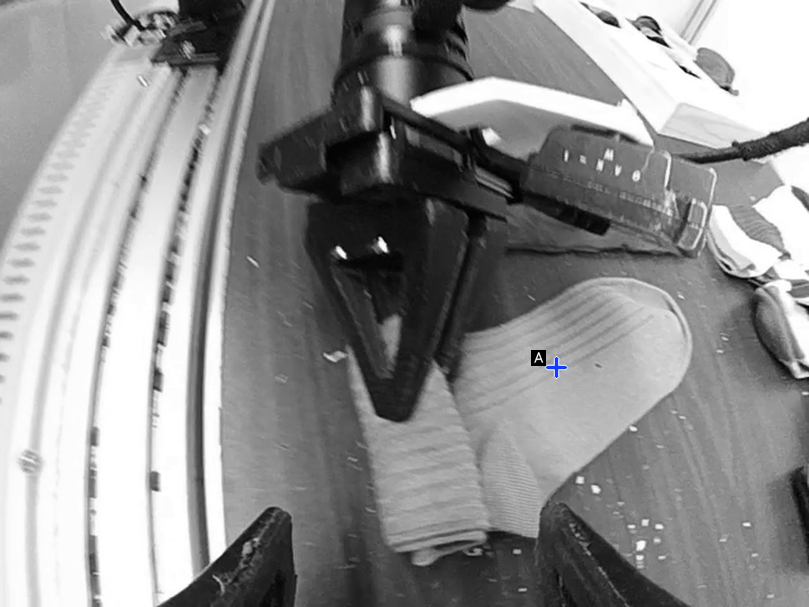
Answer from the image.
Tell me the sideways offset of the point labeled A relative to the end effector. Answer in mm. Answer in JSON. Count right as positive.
{"right_mm": 72}
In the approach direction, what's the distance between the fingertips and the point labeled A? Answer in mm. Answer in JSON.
{"value_mm": 112}
